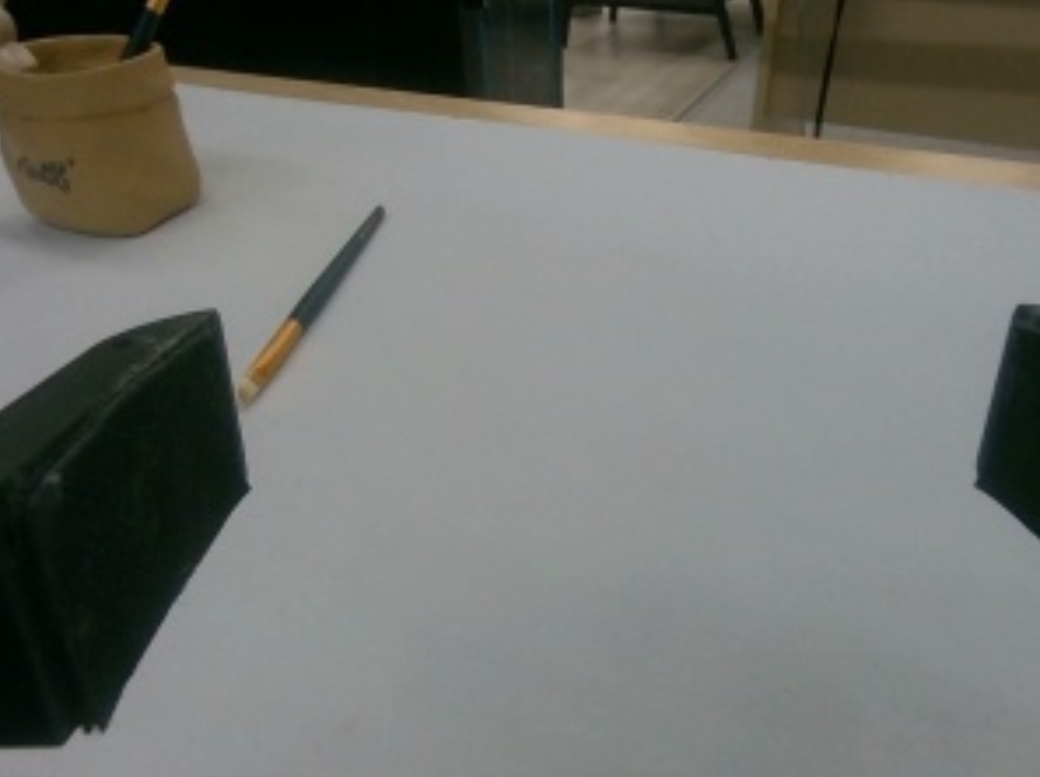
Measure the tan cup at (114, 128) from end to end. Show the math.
Actual span ~ 8.1 cm
Edge pixels: (3, 160), (178, 111)
Span in the image = sqrt((178 - 3)**2 + (160 - 111)**2) = 182 px
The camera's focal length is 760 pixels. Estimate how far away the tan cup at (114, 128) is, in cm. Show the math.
Distance from the camera = focal length * actual span / span in the image = 760 * 8.1 / 182 = 33.8 cm
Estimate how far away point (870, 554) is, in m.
0.195
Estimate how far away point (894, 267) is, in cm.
31.8
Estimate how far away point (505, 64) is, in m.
1.814
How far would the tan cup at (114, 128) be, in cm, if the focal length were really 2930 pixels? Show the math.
Distance from the camera = focal length * actual span / span in the image = 2930 * 8.1 / 182 = 130.4 cm
